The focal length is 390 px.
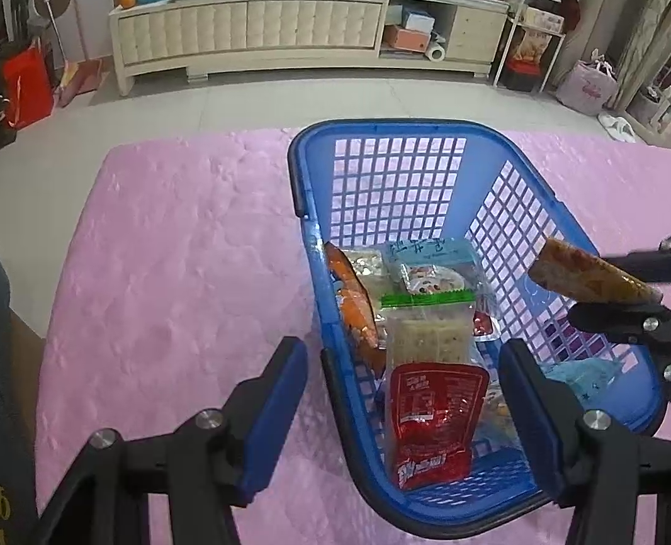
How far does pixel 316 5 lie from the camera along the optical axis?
1.242 m

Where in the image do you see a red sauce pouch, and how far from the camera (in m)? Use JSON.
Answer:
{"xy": [432, 424], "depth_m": 0.217}

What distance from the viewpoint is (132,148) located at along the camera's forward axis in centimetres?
44.2

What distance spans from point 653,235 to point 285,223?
500 millimetres

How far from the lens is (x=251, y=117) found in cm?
126.6

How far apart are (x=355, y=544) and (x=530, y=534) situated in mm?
126

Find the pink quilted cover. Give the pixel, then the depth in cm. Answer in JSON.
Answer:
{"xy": [174, 260], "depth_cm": 34.2}

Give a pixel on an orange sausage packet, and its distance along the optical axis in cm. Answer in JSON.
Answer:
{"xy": [354, 304], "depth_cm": 27.0}

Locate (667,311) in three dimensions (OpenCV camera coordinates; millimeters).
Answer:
(137, 20, 117)

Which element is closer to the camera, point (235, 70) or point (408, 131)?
point (408, 131)

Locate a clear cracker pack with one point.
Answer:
(427, 333)

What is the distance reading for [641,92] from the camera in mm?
1578

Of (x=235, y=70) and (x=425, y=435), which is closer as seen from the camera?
(x=425, y=435)

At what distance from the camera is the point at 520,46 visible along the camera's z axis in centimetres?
143.2

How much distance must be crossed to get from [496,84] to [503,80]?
37 mm

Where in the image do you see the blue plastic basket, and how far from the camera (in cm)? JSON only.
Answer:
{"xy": [461, 512], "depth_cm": 12.0}

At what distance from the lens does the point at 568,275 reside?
152mm

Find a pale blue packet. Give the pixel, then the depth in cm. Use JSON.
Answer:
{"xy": [432, 253], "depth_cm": 30.9}

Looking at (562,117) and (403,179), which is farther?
(562,117)

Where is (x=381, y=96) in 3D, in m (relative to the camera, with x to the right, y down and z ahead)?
(0.168, -0.699, 1.417)

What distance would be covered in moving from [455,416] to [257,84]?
1.514 metres

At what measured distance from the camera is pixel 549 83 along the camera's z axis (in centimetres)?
161.3

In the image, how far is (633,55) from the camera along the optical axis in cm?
135.8
